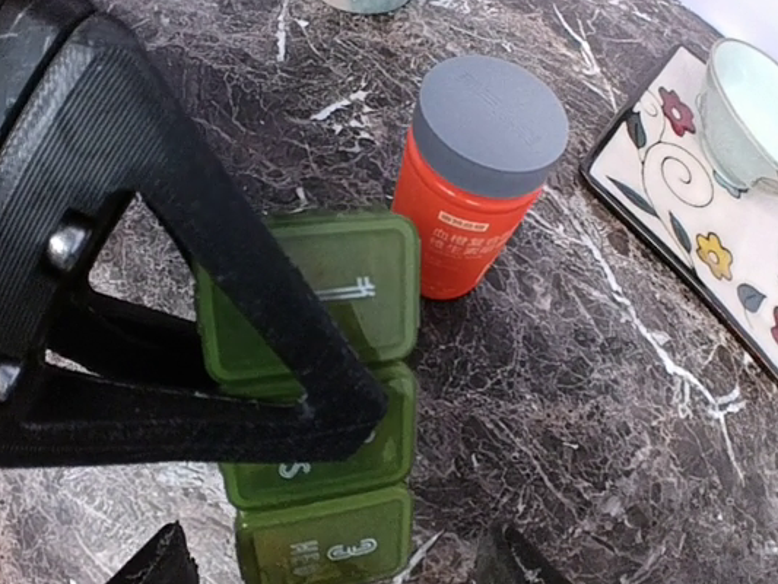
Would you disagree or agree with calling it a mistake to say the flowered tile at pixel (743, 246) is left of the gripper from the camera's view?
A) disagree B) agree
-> B)
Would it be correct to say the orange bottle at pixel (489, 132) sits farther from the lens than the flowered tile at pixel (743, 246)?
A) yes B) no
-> B)
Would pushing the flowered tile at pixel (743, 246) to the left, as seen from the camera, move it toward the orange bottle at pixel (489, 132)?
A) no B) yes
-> B)
